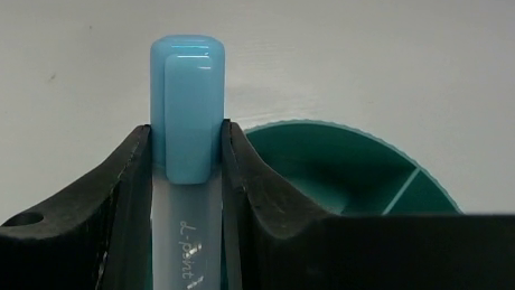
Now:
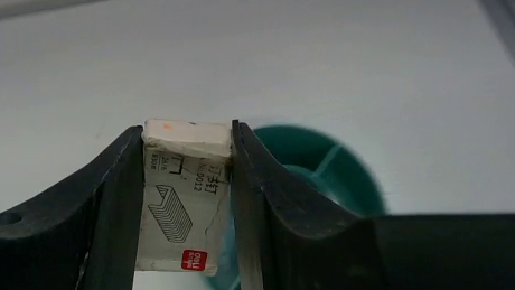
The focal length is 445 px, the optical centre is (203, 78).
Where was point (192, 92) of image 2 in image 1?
[146, 34]
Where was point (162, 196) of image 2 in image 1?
moved
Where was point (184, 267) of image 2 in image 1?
moved
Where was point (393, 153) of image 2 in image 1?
[434, 153]
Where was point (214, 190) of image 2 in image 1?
moved
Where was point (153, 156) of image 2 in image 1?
moved
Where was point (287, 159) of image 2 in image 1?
[307, 166]
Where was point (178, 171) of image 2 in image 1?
moved
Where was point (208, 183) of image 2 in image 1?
moved
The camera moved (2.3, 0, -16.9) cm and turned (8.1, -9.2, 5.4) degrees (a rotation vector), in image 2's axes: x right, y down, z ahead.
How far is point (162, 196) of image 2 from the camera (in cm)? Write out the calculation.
Match in image 1: it moved, so can't triangulate
Depth by eye ≈ 14.6 cm
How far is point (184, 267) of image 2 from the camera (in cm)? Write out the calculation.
Match in image 1: it moved, so can't triangulate
Depth by eye ≈ 15.5 cm
